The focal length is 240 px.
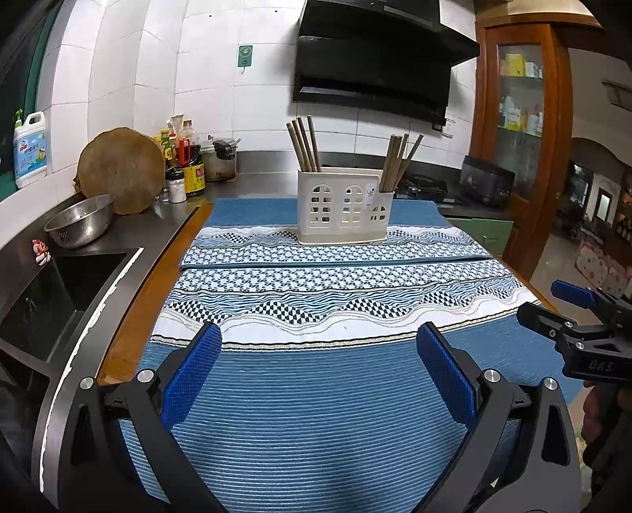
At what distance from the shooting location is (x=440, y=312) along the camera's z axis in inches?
12.94

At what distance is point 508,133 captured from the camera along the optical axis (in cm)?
103.8

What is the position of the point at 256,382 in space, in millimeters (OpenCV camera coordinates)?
(-65, 131, 221)

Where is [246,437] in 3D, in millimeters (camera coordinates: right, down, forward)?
(-65, 164, 166)

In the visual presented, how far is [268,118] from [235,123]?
0.559 ft

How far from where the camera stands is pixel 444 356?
79 millimetres

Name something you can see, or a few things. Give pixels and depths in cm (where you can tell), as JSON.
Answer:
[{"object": "steel bowl", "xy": [81, 225]}, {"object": "blue patterned cloth", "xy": [323, 395], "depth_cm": 21.6}, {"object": "sink", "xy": [60, 292]}, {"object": "white plastic utensil holder", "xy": [342, 210], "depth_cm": 45.6}, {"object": "round wooden board", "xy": [122, 169], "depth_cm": 56.1}]

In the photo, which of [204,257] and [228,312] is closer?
[228,312]

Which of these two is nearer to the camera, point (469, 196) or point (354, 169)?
point (354, 169)

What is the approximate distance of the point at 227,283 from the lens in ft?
1.186

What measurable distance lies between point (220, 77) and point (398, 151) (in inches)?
43.19

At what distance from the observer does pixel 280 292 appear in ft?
1.156

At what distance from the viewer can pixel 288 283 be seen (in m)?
0.368

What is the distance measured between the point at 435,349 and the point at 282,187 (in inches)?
36.59

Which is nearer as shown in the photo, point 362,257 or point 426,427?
point 426,427

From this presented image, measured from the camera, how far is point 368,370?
9.60 inches

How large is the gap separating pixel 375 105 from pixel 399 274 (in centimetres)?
107.3

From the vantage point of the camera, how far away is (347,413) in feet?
0.650
